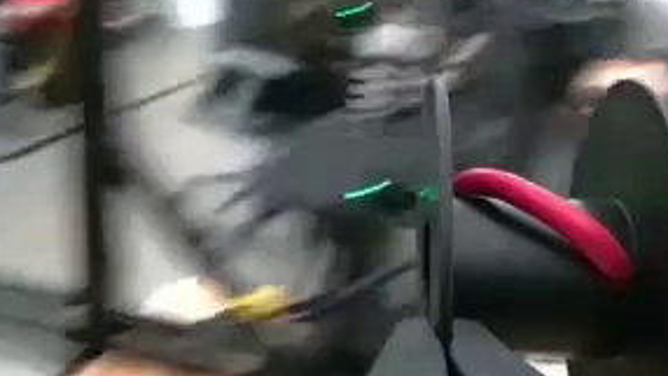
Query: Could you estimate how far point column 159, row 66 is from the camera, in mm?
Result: 4297 mm, roughly.
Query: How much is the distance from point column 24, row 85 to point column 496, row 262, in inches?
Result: Around 165.7 in.
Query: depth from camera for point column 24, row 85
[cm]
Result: Approximately 397.5 cm.
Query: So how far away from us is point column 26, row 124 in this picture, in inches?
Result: 152.3 in from the camera.
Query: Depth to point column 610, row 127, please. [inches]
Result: About 5.5 in.
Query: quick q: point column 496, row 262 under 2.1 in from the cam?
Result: no
